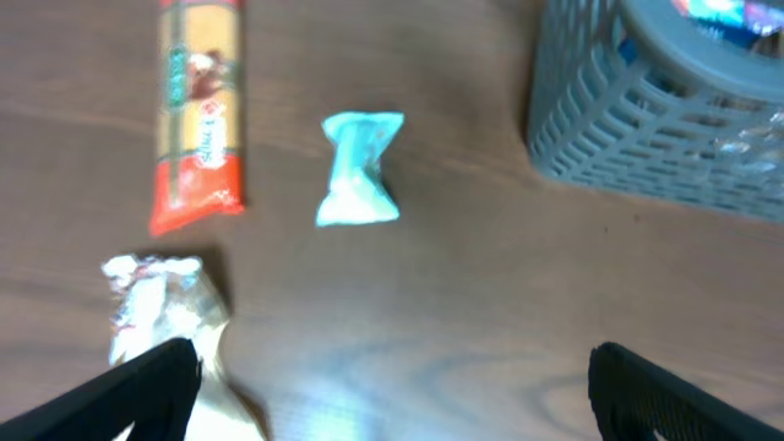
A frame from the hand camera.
(1) From the camera's view, to catch the red spaghetti packet @ (200,167) before it topples sideways into the teal packet @ (358,203), put the support on its right or left side?
Solution: right
(2) If the red spaghetti packet @ (200,167) is towed to the right on screen, is it being pulled toward the teal packet @ (358,203)?
Solution: yes
